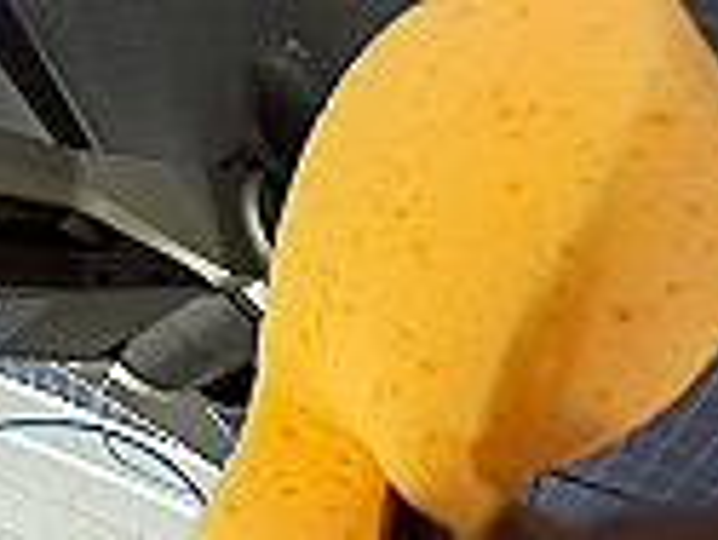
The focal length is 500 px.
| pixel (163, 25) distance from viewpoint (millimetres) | 388 |
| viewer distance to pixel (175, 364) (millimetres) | 369 |
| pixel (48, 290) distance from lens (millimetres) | 261 |
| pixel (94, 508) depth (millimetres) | 994 |
